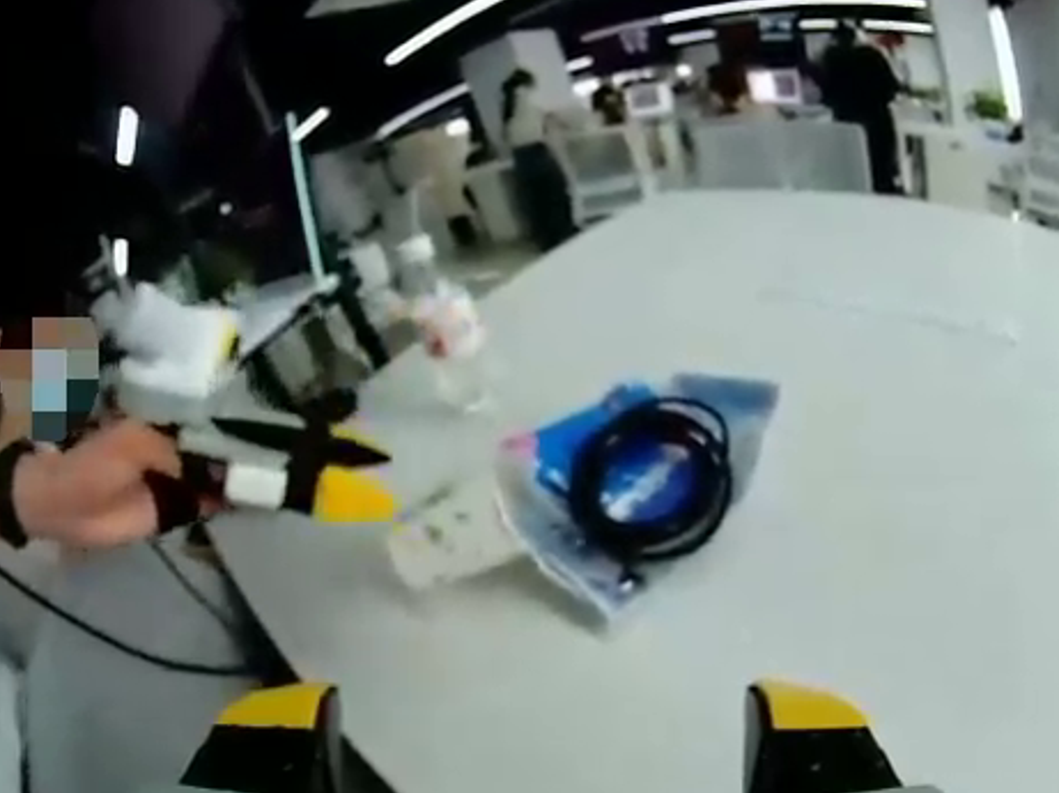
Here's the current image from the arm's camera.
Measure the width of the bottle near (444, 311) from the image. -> About 5.2 cm
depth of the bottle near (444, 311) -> About 40.8 cm
